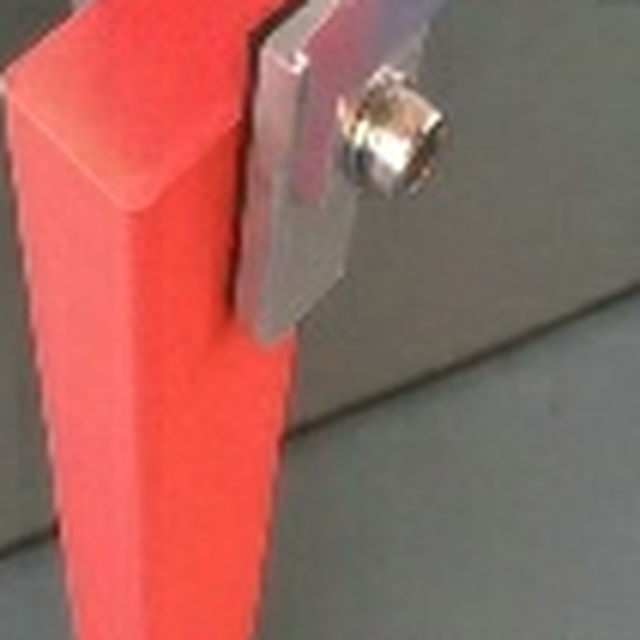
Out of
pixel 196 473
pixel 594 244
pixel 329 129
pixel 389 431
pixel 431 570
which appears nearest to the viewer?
pixel 329 129

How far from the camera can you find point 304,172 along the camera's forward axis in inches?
4.93

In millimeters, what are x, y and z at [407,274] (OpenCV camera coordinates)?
(29, -11, 338)

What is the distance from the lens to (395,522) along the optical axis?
326mm

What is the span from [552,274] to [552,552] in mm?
78

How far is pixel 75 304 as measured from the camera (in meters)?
0.142

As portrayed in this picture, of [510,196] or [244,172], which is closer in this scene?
[244,172]

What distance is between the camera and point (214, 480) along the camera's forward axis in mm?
182

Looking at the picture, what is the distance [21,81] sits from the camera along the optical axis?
12.9 centimetres

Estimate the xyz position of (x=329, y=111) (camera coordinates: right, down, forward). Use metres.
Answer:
(0.001, -0.019, 0.121)

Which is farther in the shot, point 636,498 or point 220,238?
point 636,498

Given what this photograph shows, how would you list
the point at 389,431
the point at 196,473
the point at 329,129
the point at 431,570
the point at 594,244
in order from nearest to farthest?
the point at 329,129 < the point at 196,473 < the point at 431,570 < the point at 389,431 < the point at 594,244

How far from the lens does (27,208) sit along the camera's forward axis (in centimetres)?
13.9

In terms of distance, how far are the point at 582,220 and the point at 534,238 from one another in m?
0.020

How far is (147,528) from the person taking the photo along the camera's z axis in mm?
169

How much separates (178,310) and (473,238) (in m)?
0.219

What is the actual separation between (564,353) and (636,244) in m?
0.041

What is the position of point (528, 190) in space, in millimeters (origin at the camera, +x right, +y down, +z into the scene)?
(71, -33, 351)

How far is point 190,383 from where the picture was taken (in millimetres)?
154

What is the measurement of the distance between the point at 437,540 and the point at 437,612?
0.020 meters

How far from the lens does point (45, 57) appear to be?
132mm

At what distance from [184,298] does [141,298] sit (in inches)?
0.40
